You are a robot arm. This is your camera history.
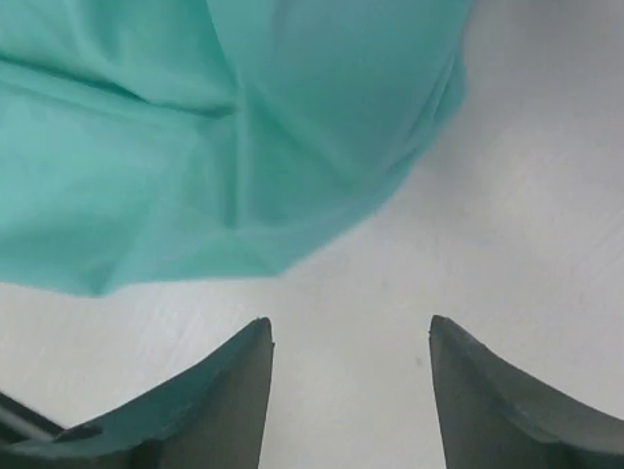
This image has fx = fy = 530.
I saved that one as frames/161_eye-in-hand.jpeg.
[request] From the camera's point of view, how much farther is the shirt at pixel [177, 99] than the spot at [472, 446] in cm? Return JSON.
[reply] {"value_cm": 14.8}
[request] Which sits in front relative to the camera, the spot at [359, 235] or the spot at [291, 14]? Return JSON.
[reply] {"value": "spot at [291, 14]"}
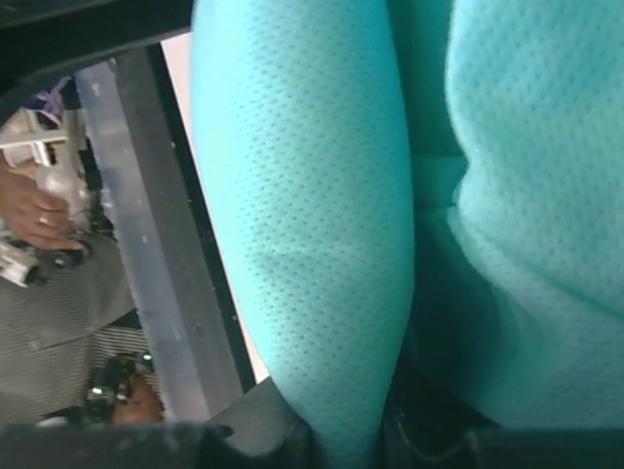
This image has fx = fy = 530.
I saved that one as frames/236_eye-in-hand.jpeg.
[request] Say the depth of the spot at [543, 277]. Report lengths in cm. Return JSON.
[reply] {"value_cm": 9.2}
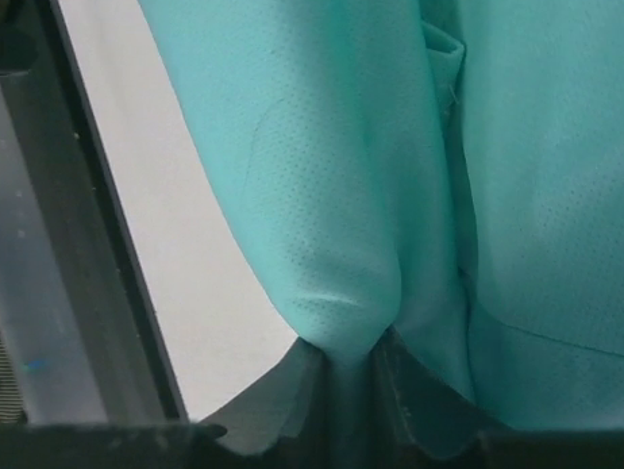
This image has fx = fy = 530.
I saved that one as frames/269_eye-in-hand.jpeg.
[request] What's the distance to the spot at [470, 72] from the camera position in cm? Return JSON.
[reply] {"value_cm": 14.3}
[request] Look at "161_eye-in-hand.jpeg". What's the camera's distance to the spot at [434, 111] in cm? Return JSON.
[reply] {"value_cm": 21.7}
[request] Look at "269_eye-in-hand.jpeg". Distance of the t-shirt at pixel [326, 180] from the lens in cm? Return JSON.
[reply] {"value_cm": 11.7}
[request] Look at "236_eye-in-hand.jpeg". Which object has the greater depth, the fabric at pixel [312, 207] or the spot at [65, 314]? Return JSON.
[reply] {"value": "spot at [65, 314]"}
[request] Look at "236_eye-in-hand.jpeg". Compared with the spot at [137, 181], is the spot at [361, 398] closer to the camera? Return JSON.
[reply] {"value": true}
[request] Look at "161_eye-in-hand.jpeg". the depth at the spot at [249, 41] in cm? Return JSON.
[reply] {"value_cm": 21.9}
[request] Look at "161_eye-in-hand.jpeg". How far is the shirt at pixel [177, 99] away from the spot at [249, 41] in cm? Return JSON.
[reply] {"value_cm": 4.3}
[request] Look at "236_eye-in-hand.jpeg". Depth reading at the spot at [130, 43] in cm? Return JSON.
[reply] {"value_cm": 18.3}
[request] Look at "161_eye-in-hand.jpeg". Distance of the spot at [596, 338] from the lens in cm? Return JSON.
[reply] {"value_cm": 24.0}
